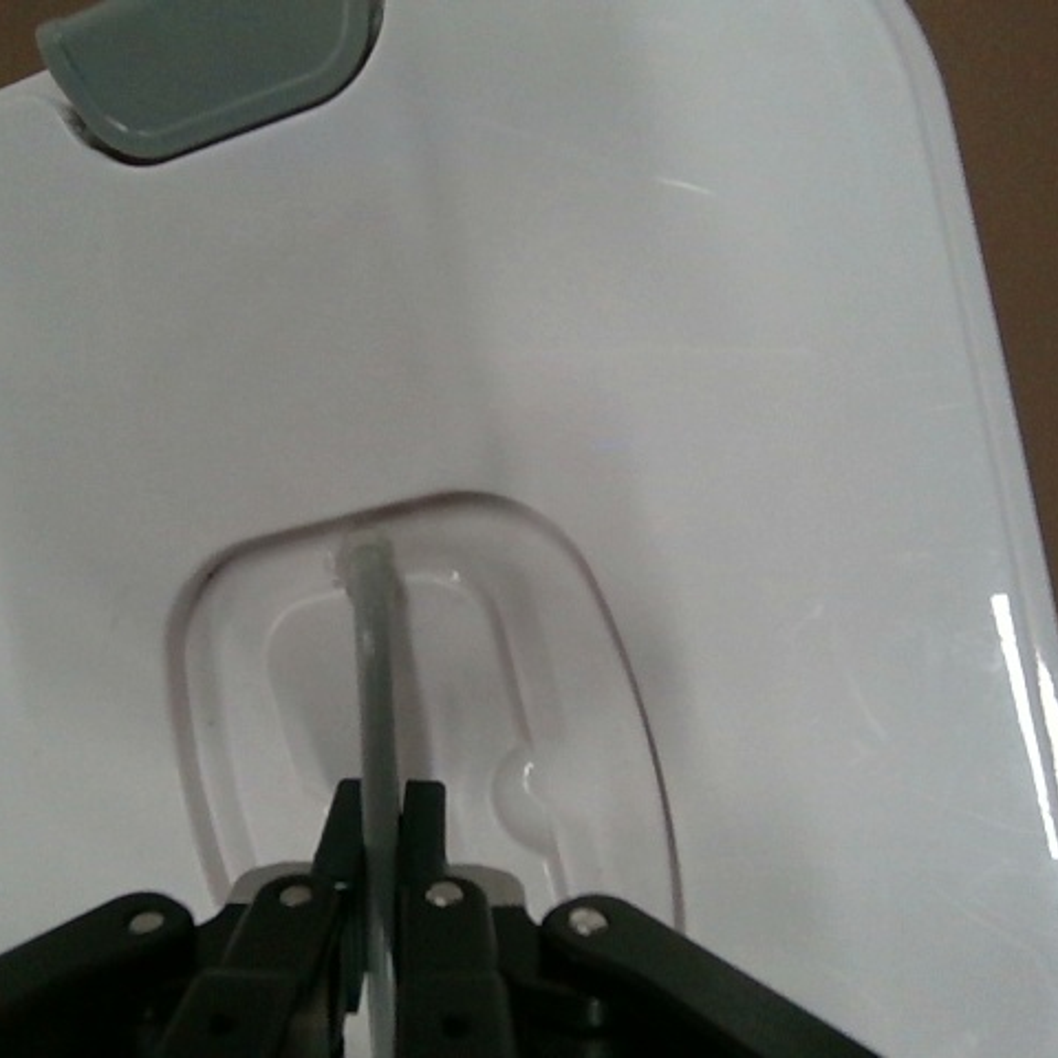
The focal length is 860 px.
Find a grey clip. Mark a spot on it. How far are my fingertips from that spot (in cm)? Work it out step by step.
Where the fingertips would meet: at (389, 861), depth ≈ 16.4 cm
Grey clip: at (164, 78), depth ≈ 15.1 cm
Ahead = object depth - fingertip depth = 15.1 - 16.4 = -1.3 cm
Right of the fingertips ≈ -3.9 cm
Down from the fingertips ≈ -14.4 cm
Distance = √(ahead² + right² + down²) = √((-1.3)² + (-3.9)² + (-14.4)²) = 15.0 cm
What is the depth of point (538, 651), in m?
0.163
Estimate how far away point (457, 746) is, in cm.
17.0
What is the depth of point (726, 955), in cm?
15.9
